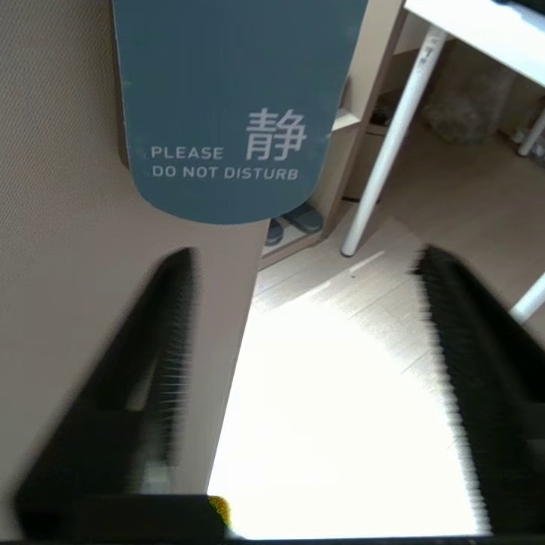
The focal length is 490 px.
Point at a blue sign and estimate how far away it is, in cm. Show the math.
Pixel: (232, 65)
Edge pixels: (124, 112), (335, 112)
Apparent size = 335 - 124 = 211 px
True size ≈ 8.8 cm
Distance = focal length × true size / apparent size = 490 × 8.8 / 211 = 20.4 cm
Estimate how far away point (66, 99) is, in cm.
24.4
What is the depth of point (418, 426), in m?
1.179
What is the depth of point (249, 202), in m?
0.240
